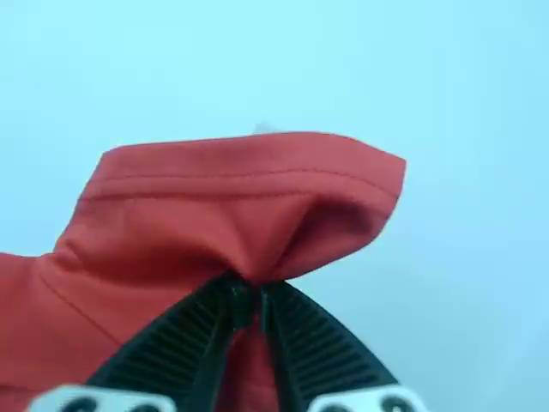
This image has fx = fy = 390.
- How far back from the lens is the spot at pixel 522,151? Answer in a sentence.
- From the viewpoint of this photo, the spot at pixel 522,151 is 61.6 centimetres away.
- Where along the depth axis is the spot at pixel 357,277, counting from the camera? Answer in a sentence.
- The photo places the spot at pixel 357,277 at a depth of 65.2 centimetres.
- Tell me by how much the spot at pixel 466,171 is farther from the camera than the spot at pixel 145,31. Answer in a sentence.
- The offset in depth of the spot at pixel 466,171 relative to the spot at pixel 145,31 is 9.0 centimetres.
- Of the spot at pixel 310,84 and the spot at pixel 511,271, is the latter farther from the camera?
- yes
